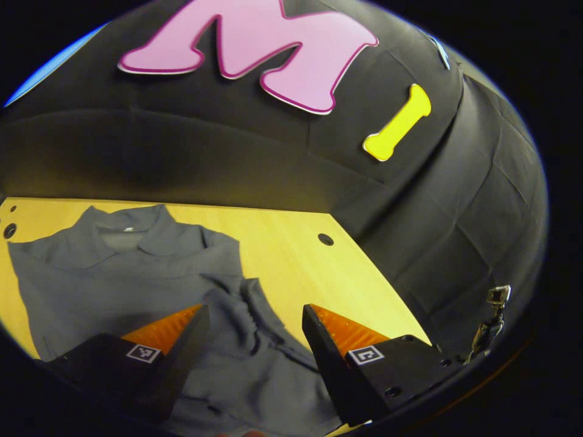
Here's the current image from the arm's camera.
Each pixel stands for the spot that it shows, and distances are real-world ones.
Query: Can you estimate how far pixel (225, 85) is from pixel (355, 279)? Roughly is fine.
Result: Approx. 51 centimeters
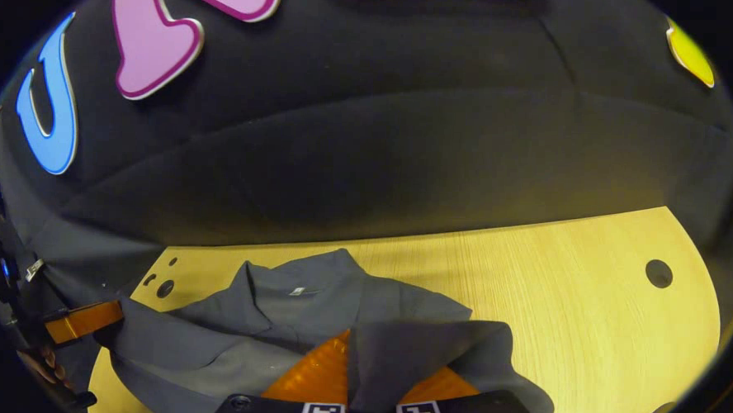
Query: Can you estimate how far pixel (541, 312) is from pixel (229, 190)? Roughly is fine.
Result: Approx. 40 centimeters
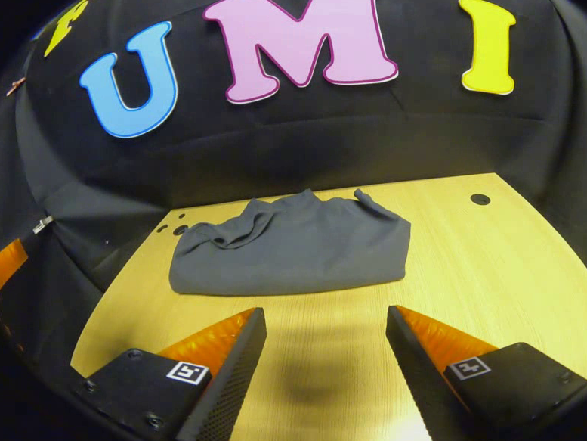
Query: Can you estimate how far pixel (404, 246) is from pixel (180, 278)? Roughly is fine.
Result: Approx. 46 centimeters
